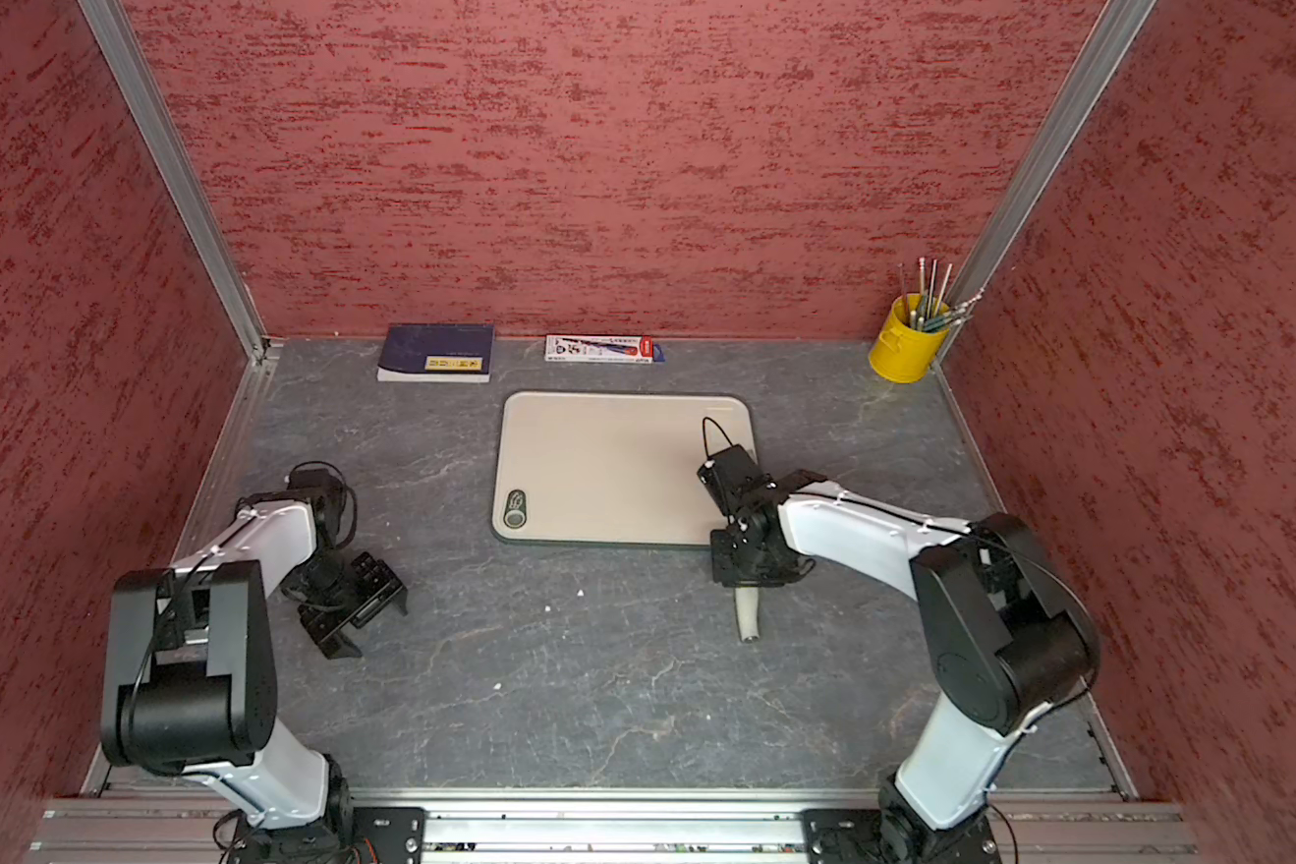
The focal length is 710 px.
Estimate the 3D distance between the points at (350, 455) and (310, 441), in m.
0.07
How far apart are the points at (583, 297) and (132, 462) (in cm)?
70.0
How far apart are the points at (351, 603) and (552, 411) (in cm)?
46.0
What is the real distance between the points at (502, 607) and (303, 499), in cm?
34.8
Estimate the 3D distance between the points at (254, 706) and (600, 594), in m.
0.53
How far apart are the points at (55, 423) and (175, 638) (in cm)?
42.6
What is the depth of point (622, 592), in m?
0.94
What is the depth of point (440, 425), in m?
1.12
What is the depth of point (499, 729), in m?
0.84
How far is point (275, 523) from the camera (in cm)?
61.4
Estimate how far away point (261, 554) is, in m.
0.56
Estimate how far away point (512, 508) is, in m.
1.01
